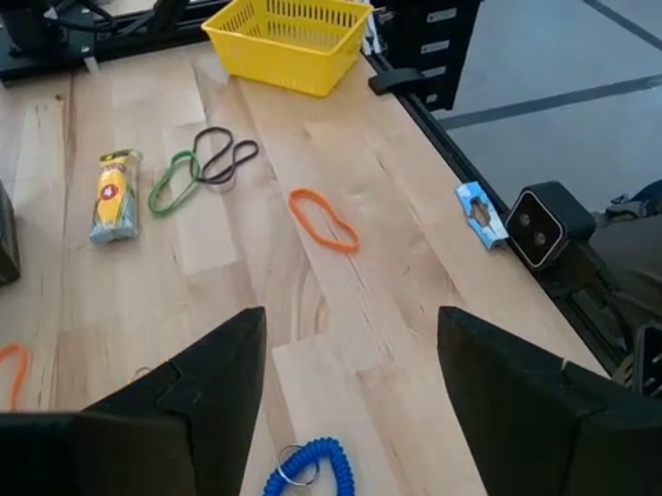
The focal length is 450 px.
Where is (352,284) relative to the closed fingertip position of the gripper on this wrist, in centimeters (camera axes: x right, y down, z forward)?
(0.9, 0.6, 21.5)

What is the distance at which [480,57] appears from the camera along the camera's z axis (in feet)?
6.697

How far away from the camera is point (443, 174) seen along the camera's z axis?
39.6cm

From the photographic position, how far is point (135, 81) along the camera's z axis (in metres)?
0.497

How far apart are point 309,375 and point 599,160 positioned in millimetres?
1668

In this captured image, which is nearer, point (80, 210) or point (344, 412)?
point (344, 412)

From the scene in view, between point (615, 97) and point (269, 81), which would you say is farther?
point (615, 97)

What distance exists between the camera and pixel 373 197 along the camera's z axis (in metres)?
0.379

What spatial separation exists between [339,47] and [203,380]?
1.386ft

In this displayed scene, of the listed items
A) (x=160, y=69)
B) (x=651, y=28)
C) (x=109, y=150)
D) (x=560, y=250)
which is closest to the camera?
(x=560, y=250)

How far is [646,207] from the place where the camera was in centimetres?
67.4

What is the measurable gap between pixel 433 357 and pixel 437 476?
0.231 feet

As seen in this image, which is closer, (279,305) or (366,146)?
(279,305)

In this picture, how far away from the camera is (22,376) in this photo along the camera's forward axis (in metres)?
0.282

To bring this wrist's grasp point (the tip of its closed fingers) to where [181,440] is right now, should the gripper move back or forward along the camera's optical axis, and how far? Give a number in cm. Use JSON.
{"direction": "back", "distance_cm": 5.4}

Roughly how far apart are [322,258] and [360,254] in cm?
3.0

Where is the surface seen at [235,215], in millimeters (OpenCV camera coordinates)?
(-80, -27, 368)

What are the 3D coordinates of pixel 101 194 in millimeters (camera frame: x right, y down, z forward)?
(-184, -42, 348)

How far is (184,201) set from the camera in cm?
38.0

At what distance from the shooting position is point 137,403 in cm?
6.1

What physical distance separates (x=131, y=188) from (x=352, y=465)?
273 millimetres

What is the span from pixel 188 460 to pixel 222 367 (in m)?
0.017

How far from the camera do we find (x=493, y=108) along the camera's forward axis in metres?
1.801

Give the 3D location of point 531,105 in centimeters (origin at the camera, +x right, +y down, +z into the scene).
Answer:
(80.2, -57.2, 181.5)

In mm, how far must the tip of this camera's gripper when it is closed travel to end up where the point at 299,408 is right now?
179

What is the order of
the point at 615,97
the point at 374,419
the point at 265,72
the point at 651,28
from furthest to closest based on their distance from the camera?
1. the point at 651,28
2. the point at 615,97
3. the point at 265,72
4. the point at 374,419

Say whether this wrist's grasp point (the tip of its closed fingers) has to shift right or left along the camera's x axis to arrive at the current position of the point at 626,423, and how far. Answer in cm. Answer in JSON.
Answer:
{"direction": "right", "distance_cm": 3.1}
